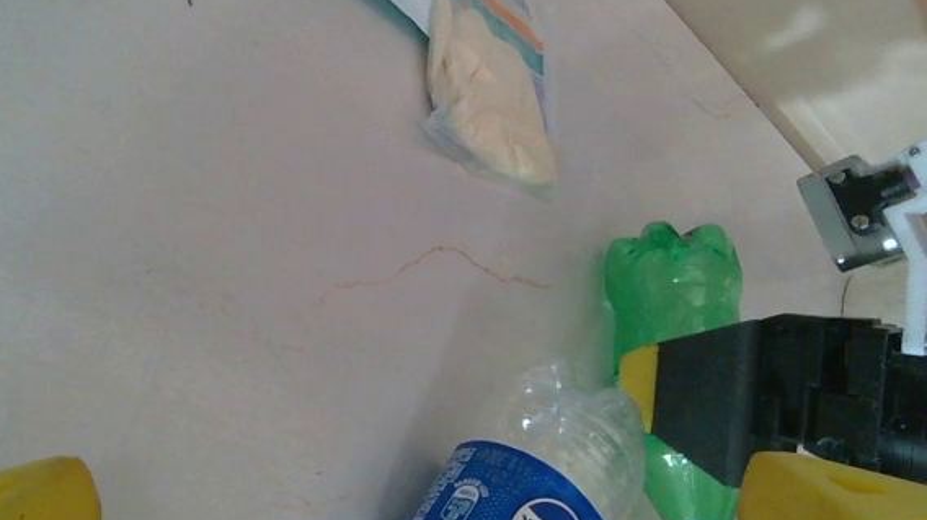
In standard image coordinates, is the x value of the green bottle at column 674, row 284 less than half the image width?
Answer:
No.
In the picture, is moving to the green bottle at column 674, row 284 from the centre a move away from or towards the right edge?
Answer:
Towards.
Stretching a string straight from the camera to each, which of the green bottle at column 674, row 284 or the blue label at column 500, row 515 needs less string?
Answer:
The blue label.
